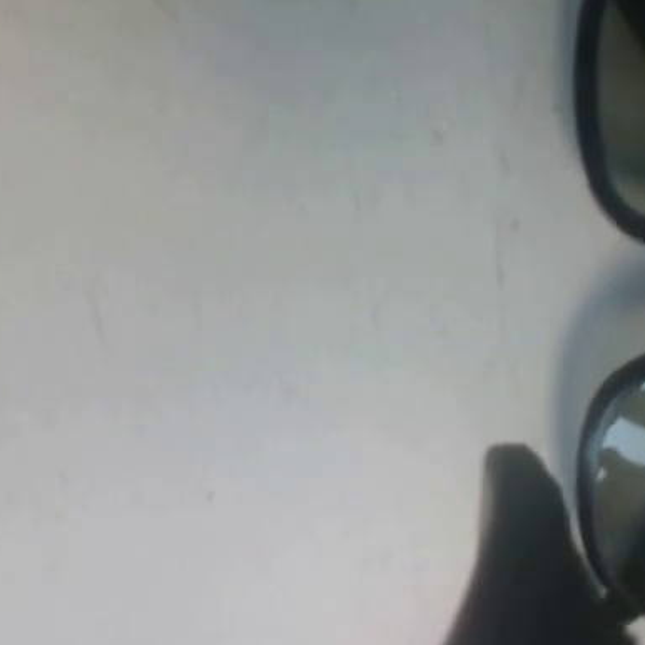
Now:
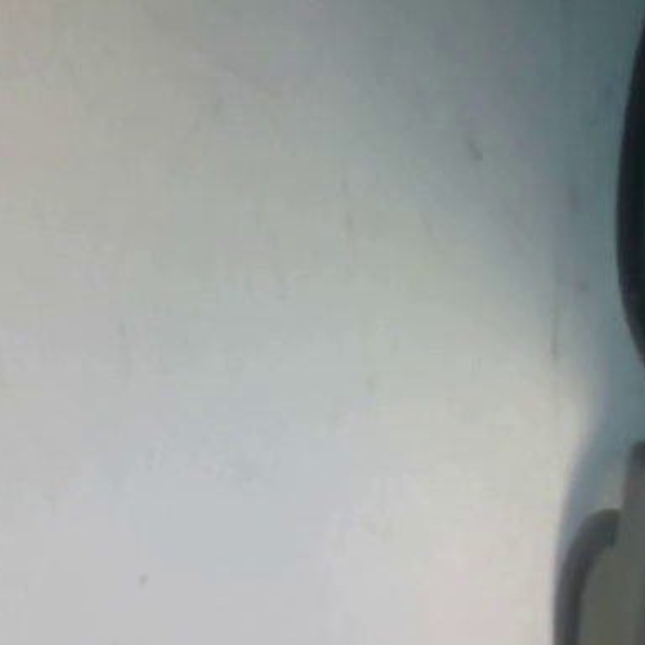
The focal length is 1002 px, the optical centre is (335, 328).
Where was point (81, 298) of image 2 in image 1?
[174, 280]
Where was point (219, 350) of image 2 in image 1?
[275, 305]
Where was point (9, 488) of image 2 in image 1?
[125, 433]
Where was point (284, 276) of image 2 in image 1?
[318, 246]
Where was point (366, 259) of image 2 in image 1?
[373, 228]
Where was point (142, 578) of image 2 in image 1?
[229, 490]
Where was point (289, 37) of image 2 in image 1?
[310, 83]
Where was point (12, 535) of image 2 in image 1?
[128, 471]
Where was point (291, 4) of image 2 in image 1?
[309, 61]
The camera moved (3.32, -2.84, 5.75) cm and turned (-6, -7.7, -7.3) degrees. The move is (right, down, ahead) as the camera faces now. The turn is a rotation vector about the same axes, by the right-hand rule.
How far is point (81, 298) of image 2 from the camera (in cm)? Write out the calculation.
In image 1: (174, 280)
Lens distortion: small
With the camera's turn undone = (174, 280) rotated by (6, 7.7, 7.3) degrees = (323, 164)
Parallax in x = 323 − 81 = 242 px
Pixels from centre = 323 − 335 = -12 px
Depth = (focal length × move right − pixels from centre × move ahead) ÷ parallax = (1002 × 3.32 − (-12) × 5.75) ÷ 242 = (3326.64 − (-69)) ÷ 242 = 3395.64 ÷ 242 = 14.0 cm
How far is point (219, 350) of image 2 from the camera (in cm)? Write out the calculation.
In image 1: (275, 305)
Lens distortion: small
With the camera's turn undone = (275, 305) rotated by (6, 7.7, 7.3) degrees = (420, 201)
Parallax in x = 420 − 219 = 201 px
Pixels from centre = 420 − 335 = 85 px
Depth = (focal length × move right − pixels from centre × move ahead) ÷ parallax = (1002 × 3.32 − 85 × 5.75) ÷ 201 = (3326.64 − 488.75) ÷ 201 = 2837.89 ÷ 201 = 14.1 cm
